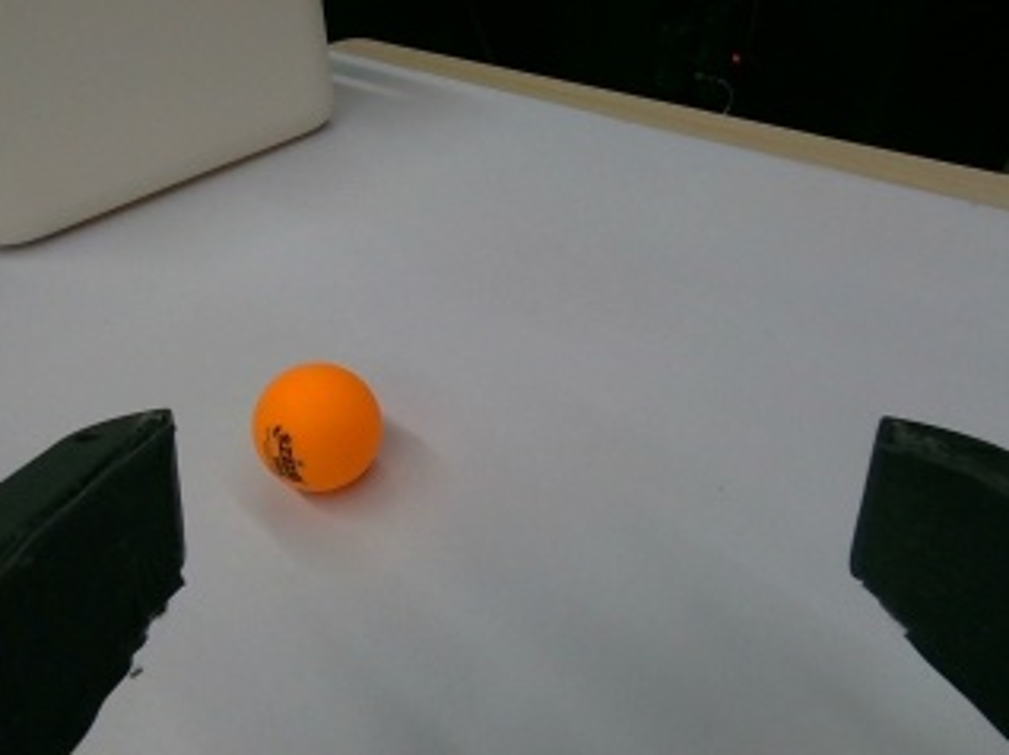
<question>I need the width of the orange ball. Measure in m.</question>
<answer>Roughly 0.039m.</answer>
